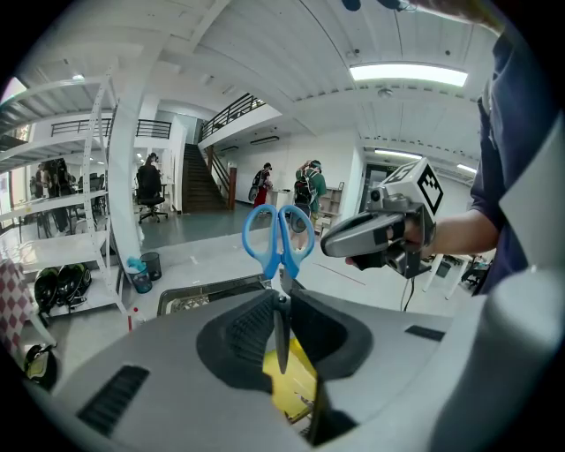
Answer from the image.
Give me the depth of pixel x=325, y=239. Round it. Somewhere near 16 cm.
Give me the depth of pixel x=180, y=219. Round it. Somewhere near 238 cm.
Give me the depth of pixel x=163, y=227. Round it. Somewhere near 185 cm.
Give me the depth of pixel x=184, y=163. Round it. Somewhere near 256 cm.
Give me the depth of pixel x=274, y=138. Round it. Somewhere near 330 cm.
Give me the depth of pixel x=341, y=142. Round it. Somewhere near 278 cm.
